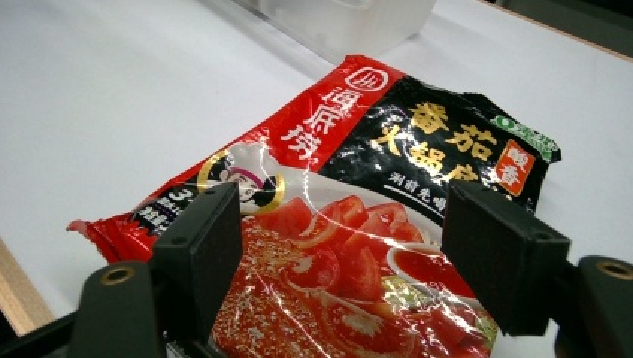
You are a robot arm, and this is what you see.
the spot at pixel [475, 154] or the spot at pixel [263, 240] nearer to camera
The spot at pixel [263, 240].
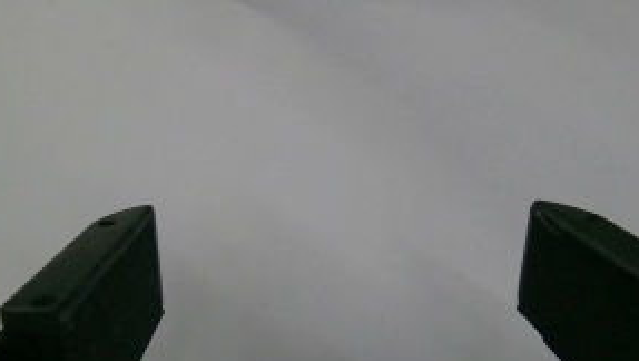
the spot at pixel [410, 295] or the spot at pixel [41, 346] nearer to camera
The spot at pixel [41, 346].
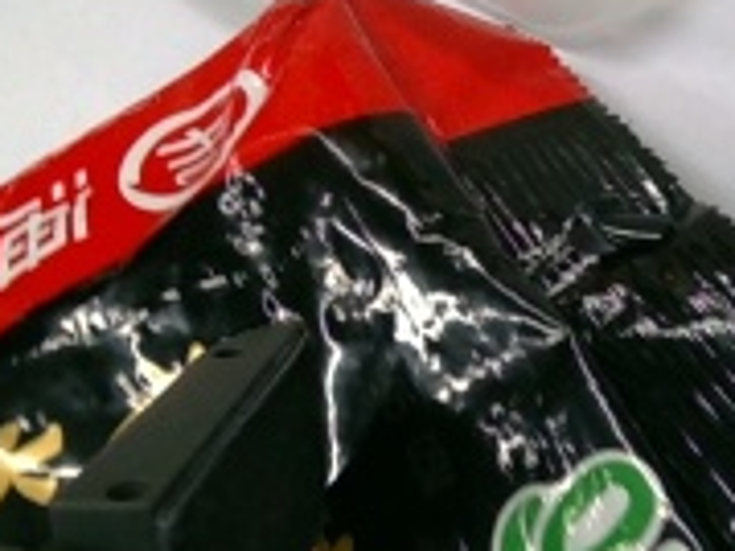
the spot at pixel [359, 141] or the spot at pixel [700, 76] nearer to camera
The spot at pixel [359, 141].
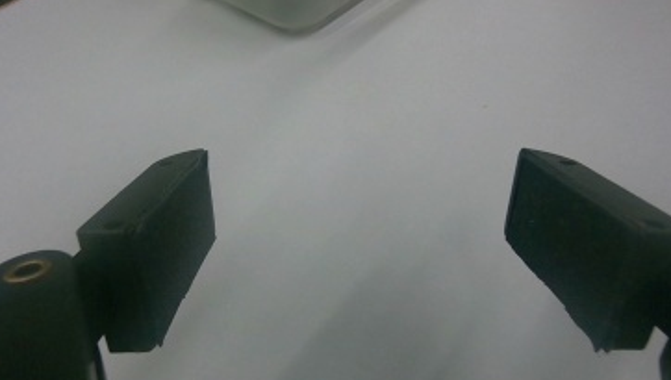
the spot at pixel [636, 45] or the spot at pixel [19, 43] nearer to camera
The spot at pixel [636, 45].
